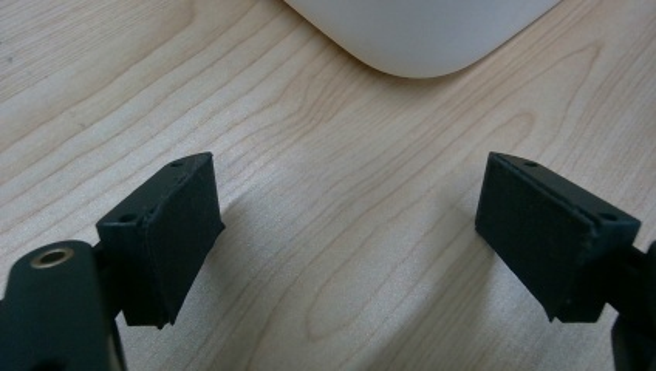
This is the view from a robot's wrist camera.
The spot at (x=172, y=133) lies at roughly 11 cm from the camera.
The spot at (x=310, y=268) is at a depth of 10 cm.
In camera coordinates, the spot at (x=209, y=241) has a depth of 9 cm.
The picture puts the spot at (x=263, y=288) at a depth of 9 cm.
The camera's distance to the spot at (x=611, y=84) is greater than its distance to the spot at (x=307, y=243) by 3 cm.
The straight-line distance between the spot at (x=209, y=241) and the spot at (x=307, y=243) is 3 cm.
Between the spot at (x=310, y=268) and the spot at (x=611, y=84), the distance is 13 cm.
